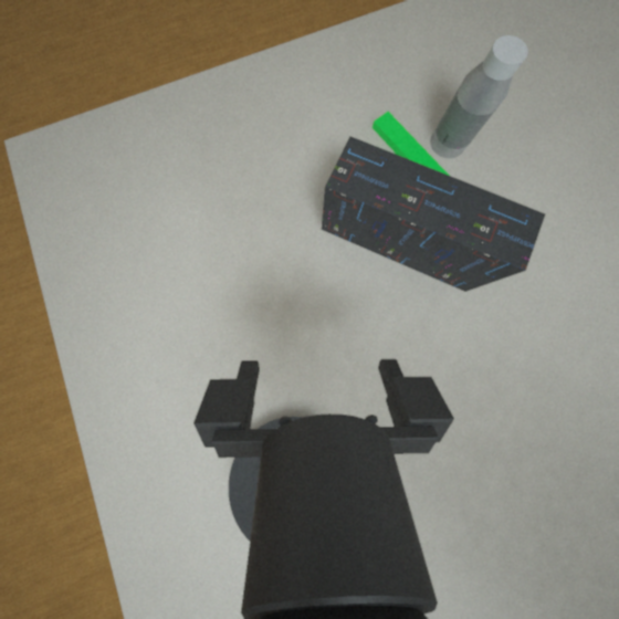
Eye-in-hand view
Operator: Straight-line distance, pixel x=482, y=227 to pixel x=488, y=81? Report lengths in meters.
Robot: 0.145
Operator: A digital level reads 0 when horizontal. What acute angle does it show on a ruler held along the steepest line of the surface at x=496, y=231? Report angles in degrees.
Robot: 0
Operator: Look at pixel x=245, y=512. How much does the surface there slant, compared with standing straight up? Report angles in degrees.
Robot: 68
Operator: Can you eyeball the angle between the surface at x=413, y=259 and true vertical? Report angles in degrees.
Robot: 0
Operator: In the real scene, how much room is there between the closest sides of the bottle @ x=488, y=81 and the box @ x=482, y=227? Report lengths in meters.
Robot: 0.096
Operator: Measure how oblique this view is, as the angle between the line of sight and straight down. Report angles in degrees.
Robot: 8
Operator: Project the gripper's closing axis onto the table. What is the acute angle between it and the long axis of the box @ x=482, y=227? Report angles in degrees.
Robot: 25
